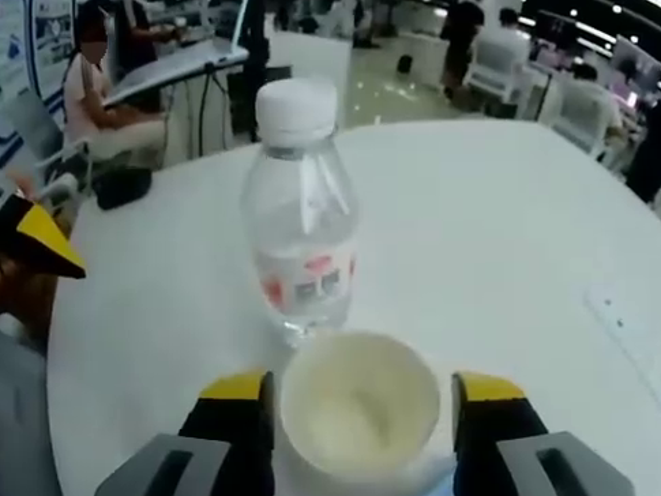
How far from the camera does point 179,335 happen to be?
0.697 feet

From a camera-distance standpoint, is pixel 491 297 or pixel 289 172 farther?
pixel 491 297

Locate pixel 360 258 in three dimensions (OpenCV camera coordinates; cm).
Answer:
(2.9, 1.0, 27.7)

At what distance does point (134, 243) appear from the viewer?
0.932ft

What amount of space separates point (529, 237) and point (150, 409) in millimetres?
438

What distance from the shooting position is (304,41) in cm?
153.2

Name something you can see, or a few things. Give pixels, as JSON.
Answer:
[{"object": "cream paper cup", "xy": [359, 409]}, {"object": "clear plastic bottle", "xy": [303, 230]}]

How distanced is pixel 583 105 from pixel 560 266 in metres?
2.151

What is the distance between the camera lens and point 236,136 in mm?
1716

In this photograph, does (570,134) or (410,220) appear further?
(570,134)

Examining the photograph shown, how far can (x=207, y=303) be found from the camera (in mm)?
237

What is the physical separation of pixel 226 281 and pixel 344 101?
195.7cm

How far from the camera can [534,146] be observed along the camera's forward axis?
0.532 meters

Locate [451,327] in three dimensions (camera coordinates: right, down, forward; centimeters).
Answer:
(10.1, 6.8, 22.3)

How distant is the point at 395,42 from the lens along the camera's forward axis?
12.617 feet

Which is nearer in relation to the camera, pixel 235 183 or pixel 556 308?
pixel 556 308

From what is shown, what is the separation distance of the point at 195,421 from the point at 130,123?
1.488 m

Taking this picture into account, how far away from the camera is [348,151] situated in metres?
0.424
